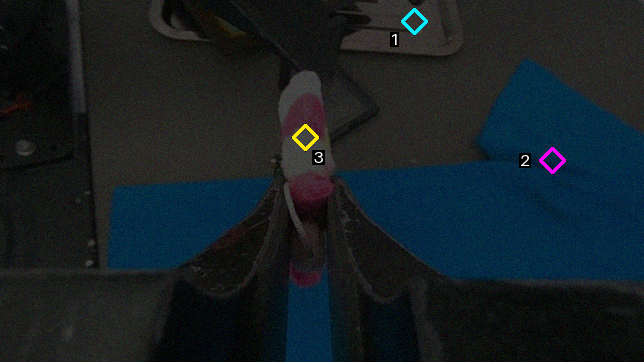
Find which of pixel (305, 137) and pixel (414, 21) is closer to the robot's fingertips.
pixel (305, 137)
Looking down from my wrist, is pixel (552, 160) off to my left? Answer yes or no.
no
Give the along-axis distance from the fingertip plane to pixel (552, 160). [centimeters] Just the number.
18
